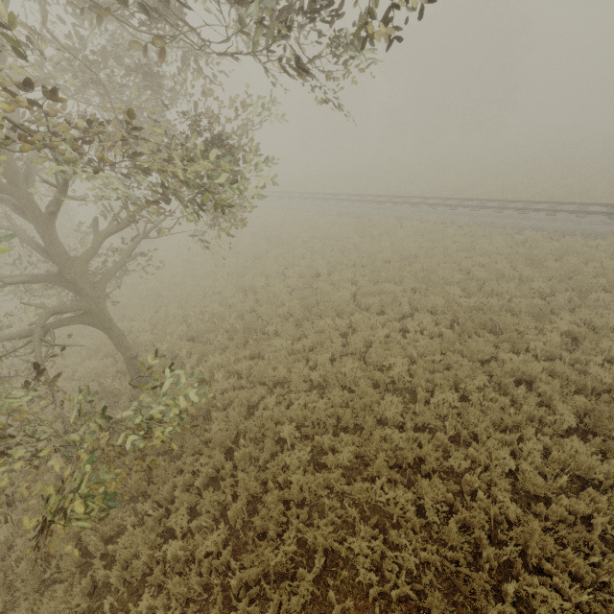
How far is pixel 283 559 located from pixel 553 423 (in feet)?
20.8

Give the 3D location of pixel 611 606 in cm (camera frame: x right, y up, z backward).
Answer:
(443, -436, -446)

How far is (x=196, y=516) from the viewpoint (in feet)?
20.7

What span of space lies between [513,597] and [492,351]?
5.76 m

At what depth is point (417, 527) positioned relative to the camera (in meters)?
5.48

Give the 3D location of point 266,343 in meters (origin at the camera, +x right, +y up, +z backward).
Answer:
(-1.33, -1.21, -10.03)

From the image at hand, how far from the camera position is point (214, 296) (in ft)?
47.3

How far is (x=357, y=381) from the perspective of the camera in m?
8.62

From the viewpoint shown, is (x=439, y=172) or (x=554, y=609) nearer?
(x=554, y=609)

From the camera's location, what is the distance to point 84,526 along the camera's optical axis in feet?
12.9

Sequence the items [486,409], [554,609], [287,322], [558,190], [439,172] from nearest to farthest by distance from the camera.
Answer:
[554,609] < [486,409] < [287,322] < [558,190] < [439,172]

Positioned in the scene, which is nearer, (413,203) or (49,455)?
(49,455)

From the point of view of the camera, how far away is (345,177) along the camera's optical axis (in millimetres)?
32750

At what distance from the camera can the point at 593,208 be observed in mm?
16266

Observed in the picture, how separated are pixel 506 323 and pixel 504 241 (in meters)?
6.67

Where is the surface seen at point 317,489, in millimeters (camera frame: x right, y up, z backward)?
(195, -3532, -5934)

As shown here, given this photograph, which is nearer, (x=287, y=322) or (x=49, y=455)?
(x=49, y=455)

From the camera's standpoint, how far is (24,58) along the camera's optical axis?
3254 millimetres

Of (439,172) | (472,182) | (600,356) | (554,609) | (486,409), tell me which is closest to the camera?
(554,609)
